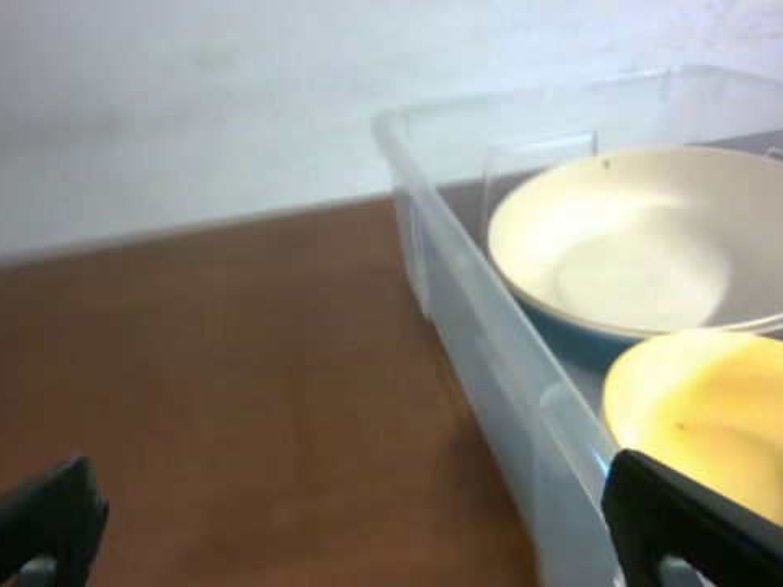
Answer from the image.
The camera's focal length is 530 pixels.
Depth-wise, along the approach, the bowl @ (659, 242) lies in front of the fingers by 0.30 metres.
To center on the bowl @ (659, 242), the arm must translate right.
